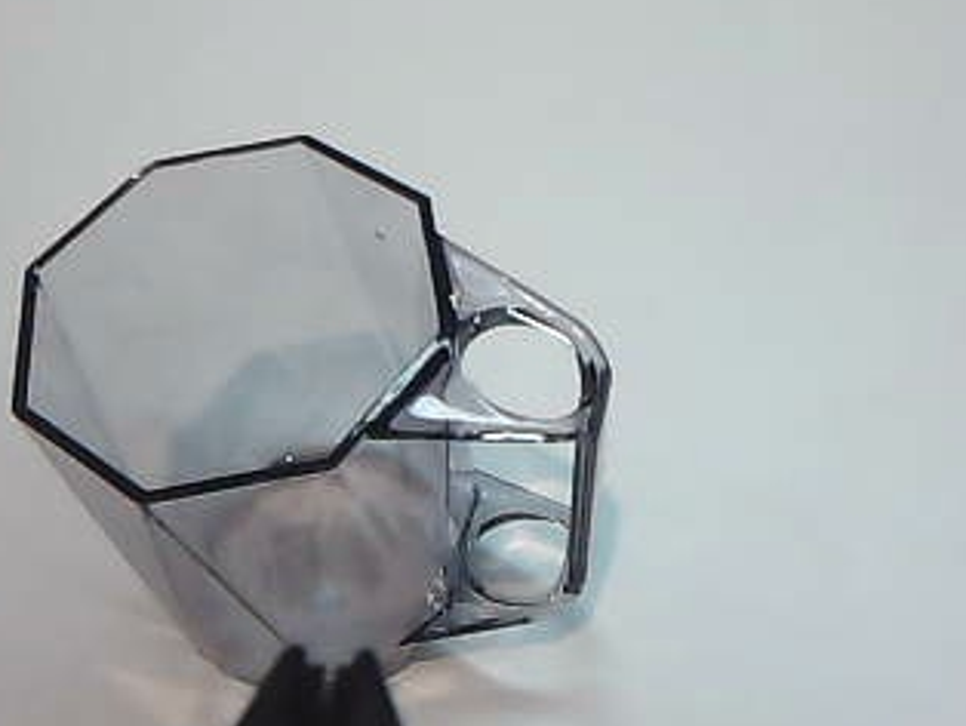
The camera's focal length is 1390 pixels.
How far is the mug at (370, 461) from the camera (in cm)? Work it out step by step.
Real size ≈ 12.6 cm
Edges: (141, 171), (501, 627)
Size in pixels = √((501 - 141)² + (627 - 171)²) = 581 px
Depth = focal length × real size / size in pixels = 1390 × 12.6 / 581 = 30.1 cm
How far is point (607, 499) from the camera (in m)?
0.331
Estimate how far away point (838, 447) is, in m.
0.336
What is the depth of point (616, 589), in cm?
31.6
